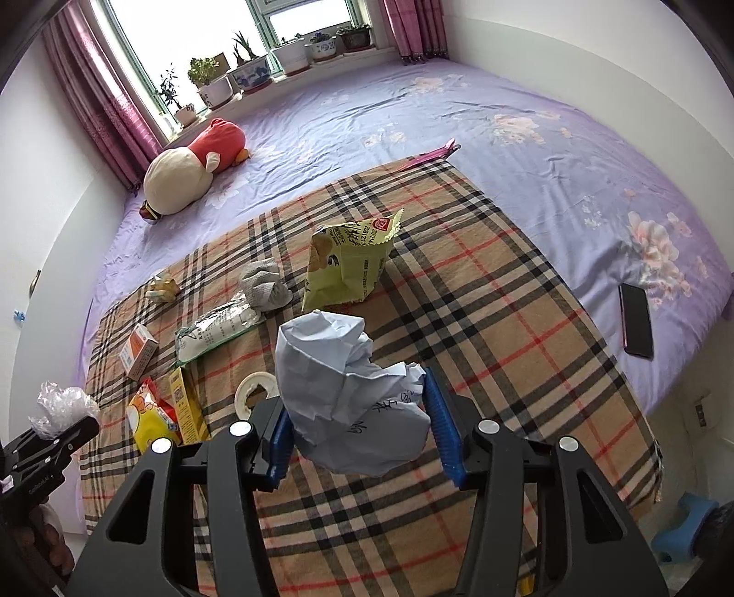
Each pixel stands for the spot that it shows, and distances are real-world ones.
### What is the direct line distance between the spot at [246, 352] and the spot at [270, 87]?
166.0 cm.

### How far does the camera sit from the spot at [246, 352]?
20.3 cm.

### Between the spot at [585, 245] and the spot at [270, 87], what's closest to the camera?
The spot at [585, 245].

### What's the difference between how far the spot at [247, 238] is and how far the spot at [452, 267] is from the camera?
9.1 cm.

### If I'm looking through this camera, how far away is the spot at [558, 177]?
56.1 cm.

